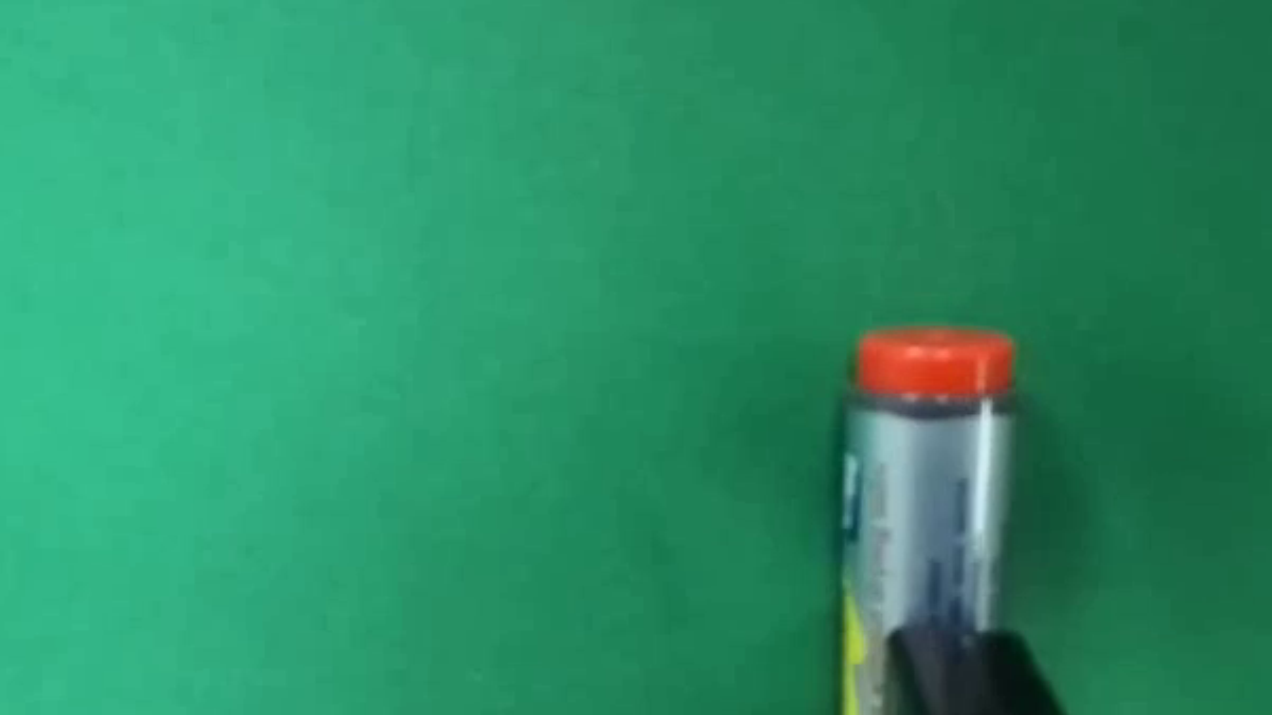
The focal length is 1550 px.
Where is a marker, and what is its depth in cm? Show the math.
Location: (936, 373)
Edge pixels: (843, 541), (1001, 546)
Size in the image = √((1001 − 843)² + (546 − 541)²) = 158 px
Physical size ≈ 1.8 cm
Distance from the camera = focal length × physical size ÷ size in the image = 1550 × 1.8 ÷ 158 = 17.7 cm
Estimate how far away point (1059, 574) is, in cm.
18.7
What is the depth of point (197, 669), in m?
0.18
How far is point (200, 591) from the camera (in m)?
0.18
